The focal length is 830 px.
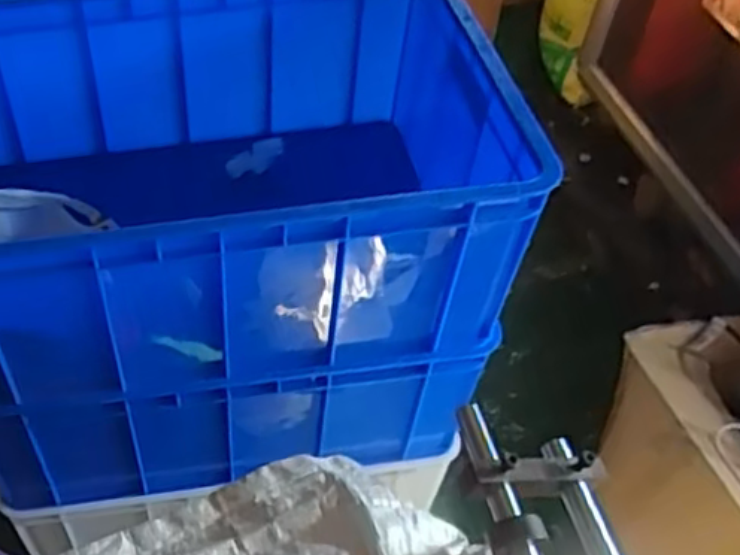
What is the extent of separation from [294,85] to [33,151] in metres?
0.368

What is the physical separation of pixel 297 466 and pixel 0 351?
0.321 meters

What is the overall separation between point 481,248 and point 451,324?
111 mm

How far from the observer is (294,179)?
113.0 cm

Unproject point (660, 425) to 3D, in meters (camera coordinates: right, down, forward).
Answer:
(0.383, 0.204, 1.237)

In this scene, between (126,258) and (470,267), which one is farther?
(470,267)

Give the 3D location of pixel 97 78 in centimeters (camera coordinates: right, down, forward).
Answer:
(-35.1, -25.8, 103.1)

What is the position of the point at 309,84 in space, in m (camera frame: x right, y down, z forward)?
(-0.087, -0.260, 1.131)

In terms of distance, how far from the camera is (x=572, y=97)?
2.168 meters

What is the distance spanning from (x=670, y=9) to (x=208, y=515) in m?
1.556

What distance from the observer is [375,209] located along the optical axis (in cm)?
73.3

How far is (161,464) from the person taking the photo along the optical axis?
1036 millimetres

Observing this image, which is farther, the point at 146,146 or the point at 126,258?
the point at 146,146

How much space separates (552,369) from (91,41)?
102.9cm

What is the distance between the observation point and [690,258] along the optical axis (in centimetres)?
174.1

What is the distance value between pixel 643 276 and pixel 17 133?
120.9 cm

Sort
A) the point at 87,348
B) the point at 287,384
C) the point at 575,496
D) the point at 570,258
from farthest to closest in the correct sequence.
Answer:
the point at 570,258 > the point at 287,384 > the point at 87,348 > the point at 575,496

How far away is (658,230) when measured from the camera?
5.862 ft

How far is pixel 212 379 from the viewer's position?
2.901ft

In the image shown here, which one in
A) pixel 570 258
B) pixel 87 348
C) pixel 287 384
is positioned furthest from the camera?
pixel 570 258

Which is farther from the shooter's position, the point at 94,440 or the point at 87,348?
the point at 94,440

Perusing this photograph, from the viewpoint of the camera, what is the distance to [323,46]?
3.594 ft

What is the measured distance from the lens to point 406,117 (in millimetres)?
1170
